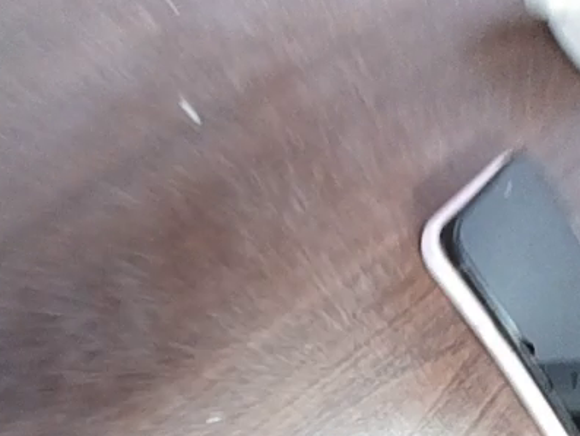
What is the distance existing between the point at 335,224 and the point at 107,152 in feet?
0.299

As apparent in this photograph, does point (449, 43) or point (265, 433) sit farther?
point (449, 43)

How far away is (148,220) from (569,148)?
217mm

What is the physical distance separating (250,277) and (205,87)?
0.255 ft

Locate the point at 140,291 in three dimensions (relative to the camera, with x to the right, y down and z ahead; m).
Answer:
(-0.052, 0.025, 0.165)

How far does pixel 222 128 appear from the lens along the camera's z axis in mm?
189

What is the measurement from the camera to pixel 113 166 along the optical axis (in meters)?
0.174

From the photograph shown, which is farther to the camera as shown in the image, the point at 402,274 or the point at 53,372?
the point at 402,274

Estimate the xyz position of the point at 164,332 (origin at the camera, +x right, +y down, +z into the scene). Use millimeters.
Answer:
(-44, 39, 164)

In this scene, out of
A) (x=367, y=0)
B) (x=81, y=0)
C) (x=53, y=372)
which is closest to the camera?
(x=53, y=372)

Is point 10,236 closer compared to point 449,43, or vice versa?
point 10,236

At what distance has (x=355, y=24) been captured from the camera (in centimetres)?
21.9

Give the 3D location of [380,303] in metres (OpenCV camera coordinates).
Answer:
(0.035, 0.033, 0.187)

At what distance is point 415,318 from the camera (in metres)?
0.190

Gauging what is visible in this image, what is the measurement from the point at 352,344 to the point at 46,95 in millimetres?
154

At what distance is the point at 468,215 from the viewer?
0.196m

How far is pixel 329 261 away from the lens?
0.186 metres

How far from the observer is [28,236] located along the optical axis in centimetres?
16.0

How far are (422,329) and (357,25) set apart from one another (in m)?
0.141

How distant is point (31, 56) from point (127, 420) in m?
0.146

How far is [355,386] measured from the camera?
17.6 centimetres

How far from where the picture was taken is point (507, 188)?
207 millimetres

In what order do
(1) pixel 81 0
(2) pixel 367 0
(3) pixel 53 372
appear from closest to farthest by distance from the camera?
(3) pixel 53 372, (1) pixel 81 0, (2) pixel 367 0
